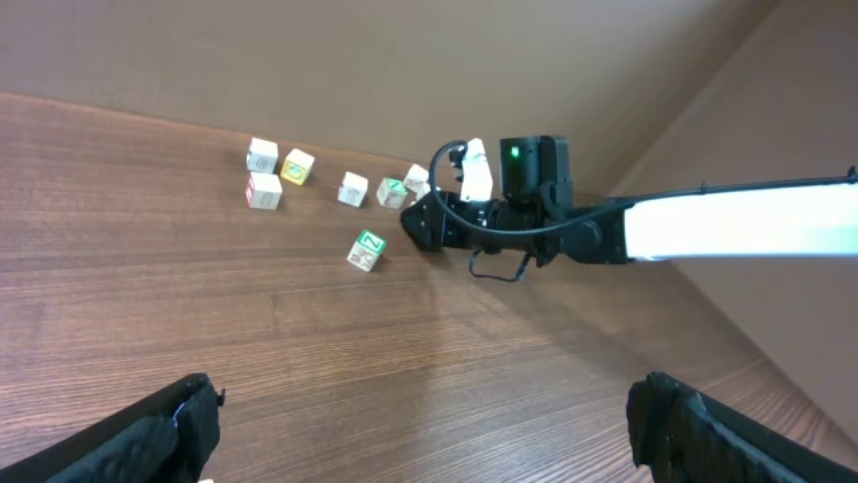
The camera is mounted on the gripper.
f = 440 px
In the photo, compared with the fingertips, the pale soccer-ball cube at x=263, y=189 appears higher.
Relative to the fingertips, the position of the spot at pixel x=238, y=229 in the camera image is higher.
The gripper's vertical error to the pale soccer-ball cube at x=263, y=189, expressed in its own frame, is 84 mm down.
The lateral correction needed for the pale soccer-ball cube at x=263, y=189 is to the left.
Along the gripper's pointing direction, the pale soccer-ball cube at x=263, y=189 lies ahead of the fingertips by 380 mm.
